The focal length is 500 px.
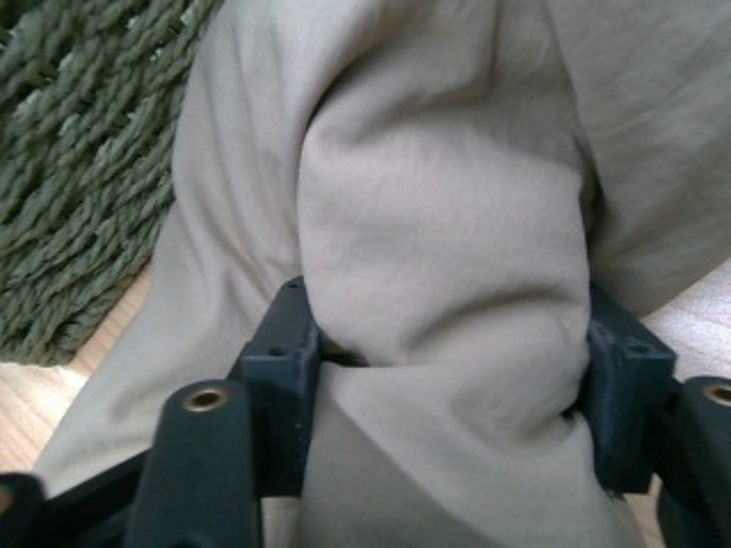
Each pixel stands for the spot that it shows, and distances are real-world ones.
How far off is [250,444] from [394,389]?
0.021 m

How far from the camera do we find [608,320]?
0.242ft

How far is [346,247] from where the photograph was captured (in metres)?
0.073

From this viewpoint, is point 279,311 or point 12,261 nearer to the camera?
point 279,311

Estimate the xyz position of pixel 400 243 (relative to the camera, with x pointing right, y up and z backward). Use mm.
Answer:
(5, 4, -71)

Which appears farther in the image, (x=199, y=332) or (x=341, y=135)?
(x=199, y=332)

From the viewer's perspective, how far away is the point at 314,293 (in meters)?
0.077

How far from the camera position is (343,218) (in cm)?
7.2

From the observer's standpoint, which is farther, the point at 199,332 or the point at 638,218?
the point at 199,332

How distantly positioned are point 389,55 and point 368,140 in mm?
11

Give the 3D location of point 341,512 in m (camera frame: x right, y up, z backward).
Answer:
(-0.003, -0.033, -0.068)

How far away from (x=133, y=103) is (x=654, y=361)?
0.375ft

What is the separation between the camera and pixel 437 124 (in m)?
0.068

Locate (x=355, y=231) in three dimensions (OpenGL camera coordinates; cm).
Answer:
(-0.1, 0.6, -7.2)

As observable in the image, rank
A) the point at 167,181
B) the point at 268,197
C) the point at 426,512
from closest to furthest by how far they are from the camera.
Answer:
1. the point at 426,512
2. the point at 268,197
3. the point at 167,181

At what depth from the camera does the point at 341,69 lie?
0.216 ft

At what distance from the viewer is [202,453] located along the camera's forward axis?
57 millimetres

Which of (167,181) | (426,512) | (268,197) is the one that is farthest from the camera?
(167,181)

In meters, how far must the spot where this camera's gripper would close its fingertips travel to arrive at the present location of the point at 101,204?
0.081

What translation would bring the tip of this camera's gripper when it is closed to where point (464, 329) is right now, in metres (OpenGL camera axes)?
(-0.001, -0.002, 0.041)

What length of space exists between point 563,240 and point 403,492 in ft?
0.135

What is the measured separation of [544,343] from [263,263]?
0.056 metres

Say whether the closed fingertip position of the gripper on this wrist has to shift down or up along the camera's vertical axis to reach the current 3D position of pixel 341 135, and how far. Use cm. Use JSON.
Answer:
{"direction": "up", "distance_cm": 2.5}

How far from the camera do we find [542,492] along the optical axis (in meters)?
0.065

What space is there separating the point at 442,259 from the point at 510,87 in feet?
0.081

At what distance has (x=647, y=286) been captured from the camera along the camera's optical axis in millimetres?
82

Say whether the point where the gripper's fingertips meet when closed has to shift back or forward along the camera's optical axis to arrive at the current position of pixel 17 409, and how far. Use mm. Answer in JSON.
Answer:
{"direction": "forward", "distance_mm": 29}
